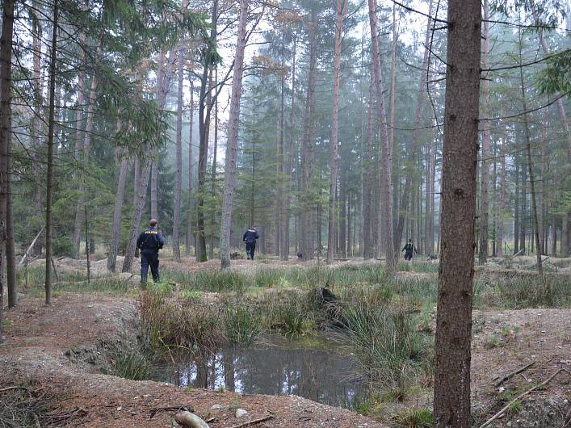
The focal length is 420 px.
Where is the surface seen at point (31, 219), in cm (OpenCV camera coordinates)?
(-683, 14, 1142)

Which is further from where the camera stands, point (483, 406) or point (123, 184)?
point (123, 184)

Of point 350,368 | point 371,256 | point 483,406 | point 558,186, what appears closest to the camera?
point 483,406

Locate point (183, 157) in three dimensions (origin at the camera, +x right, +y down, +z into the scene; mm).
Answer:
(-16413, -9202, 67994)

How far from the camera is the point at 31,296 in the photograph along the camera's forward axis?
344 inches

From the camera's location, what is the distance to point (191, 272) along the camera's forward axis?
48.3ft

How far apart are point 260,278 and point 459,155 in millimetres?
9235

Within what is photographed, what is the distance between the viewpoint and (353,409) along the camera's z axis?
4.69 metres

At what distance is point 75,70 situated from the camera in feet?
23.2

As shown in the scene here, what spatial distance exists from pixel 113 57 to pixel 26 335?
1974 cm

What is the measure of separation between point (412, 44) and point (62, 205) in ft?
71.4

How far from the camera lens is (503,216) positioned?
1908 cm

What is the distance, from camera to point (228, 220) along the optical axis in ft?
51.0

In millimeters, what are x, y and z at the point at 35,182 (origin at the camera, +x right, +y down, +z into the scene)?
(-3981, -508, 6764)

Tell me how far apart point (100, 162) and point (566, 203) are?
21.6 meters

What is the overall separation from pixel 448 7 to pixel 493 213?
18409 mm

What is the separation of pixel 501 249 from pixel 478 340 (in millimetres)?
31418

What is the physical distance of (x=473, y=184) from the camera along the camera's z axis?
9.31 ft

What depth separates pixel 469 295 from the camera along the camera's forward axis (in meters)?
2.87

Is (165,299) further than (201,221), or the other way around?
(201,221)

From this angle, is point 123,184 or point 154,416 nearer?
point 154,416

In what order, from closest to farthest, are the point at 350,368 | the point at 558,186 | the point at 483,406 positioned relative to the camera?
1. the point at 483,406
2. the point at 350,368
3. the point at 558,186

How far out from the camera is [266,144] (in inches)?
1459
